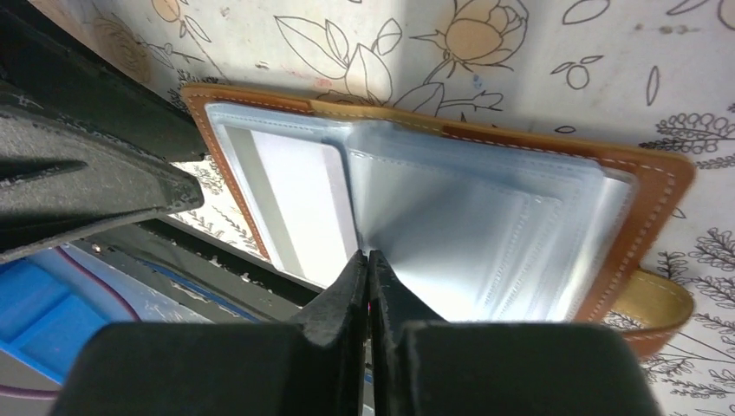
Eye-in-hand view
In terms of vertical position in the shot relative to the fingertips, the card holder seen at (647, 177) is further up.
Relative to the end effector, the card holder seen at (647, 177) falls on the right.
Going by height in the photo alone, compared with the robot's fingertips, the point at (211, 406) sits lower.
